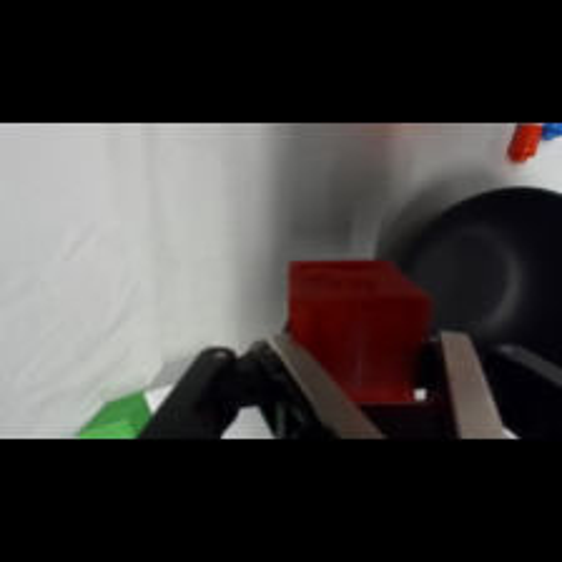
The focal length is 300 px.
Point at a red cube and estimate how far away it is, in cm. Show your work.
Location: (365, 322)
Opposite edges: (292, 332), (425, 332)
Span in pixels = 425 - 292 = 133 px
Physical span ≈ 5.1 cm
Distance from the camera = focal length × physical span / span in pixels = 300 × 5.1 / 133 = 11.5 cm
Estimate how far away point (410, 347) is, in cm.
11.7
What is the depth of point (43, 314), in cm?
31.6
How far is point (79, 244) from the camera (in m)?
0.298
